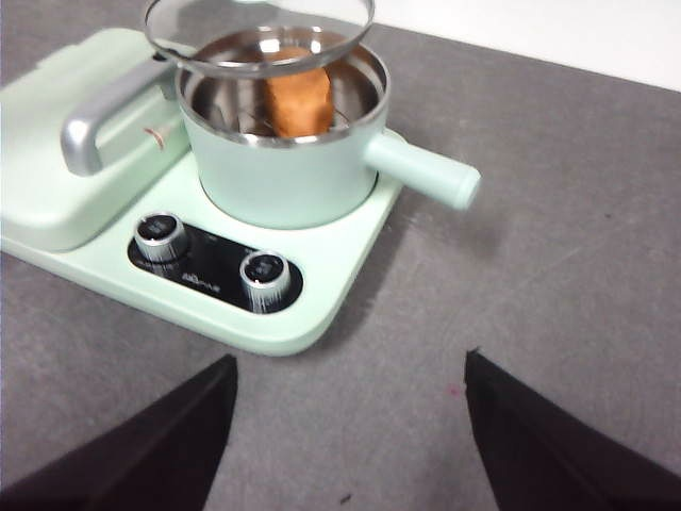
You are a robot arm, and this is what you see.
Taken left-right from the claw, the pot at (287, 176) is located 4.3 cm to the left.
In this camera frame, the fingers aim at the lid once they move up.
The in-plane displacement between the gripper axis and the potato amounts to 3.9 cm to the left and 4.8 cm up.
The approach depth from the fingertips to the potato is about 26.4 cm.
The lid lies to the gripper's left.
